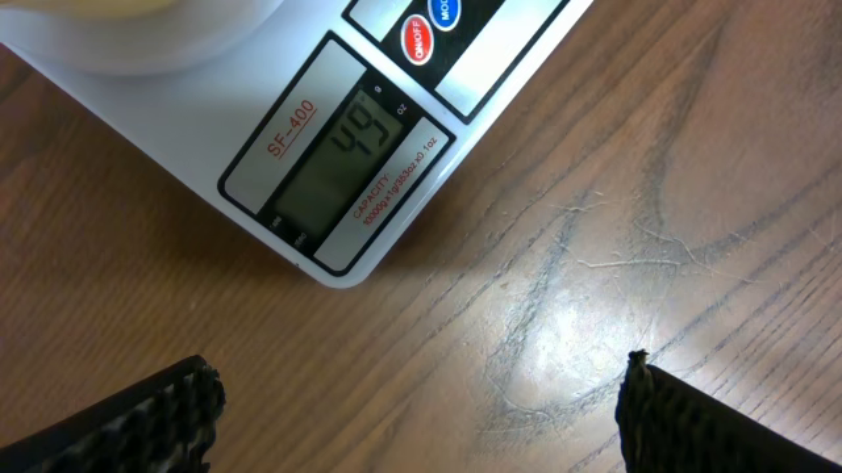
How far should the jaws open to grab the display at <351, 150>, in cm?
Best guess: 2.1 centimetres.

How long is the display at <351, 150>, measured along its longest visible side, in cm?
That's around 5.2 centimetres.

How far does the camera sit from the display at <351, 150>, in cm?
It's roughly 15.1 centimetres from the lens.

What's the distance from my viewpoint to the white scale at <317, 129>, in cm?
The camera is 14.8 centimetres from the white scale at <317, 129>.

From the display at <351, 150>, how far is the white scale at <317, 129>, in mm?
Just about 14 millimetres.

